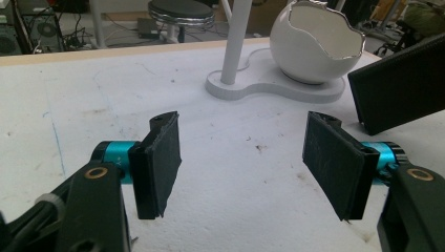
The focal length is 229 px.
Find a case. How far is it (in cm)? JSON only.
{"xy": [404, 84], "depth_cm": 25.9}
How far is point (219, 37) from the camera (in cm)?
240.1
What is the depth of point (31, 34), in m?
1.222
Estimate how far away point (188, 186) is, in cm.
19.1
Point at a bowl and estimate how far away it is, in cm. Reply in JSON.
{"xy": [316, 44], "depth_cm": 28.9}
